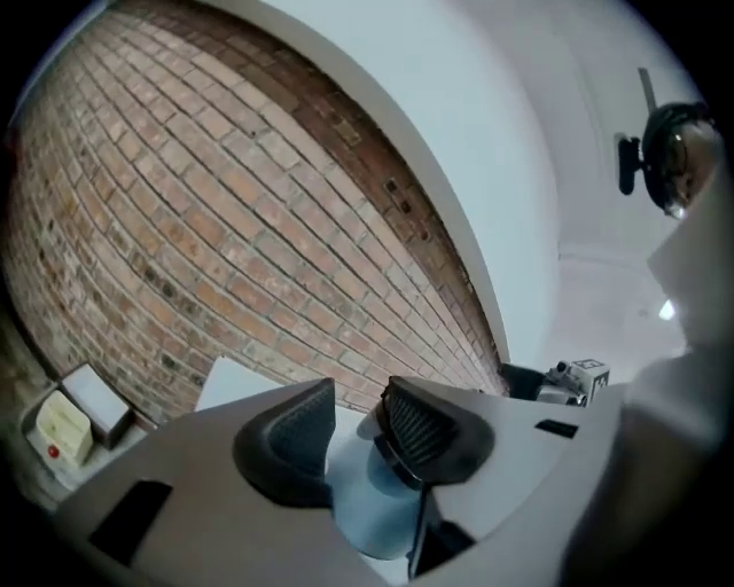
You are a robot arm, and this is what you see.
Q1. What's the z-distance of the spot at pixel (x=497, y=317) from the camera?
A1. Close to 689 millimetres.

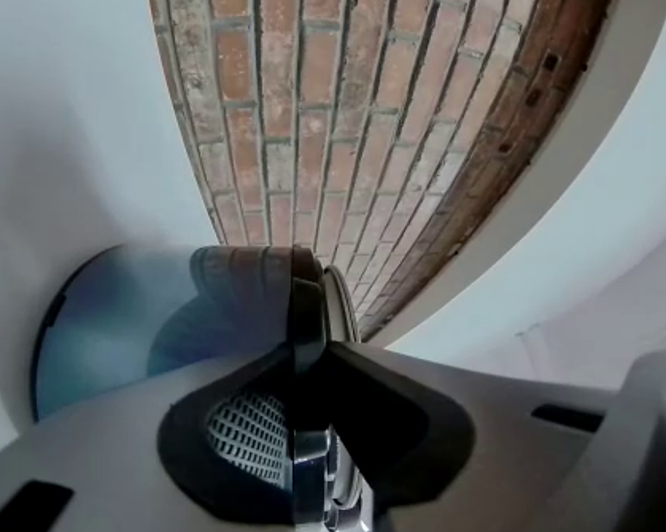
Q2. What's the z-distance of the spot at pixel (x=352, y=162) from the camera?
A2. Close to 415 millimetres.

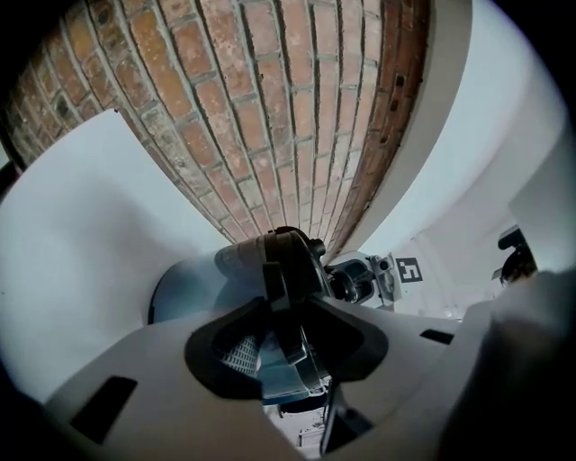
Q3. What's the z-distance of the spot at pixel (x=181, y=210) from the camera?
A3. Close to 275 millimetres.

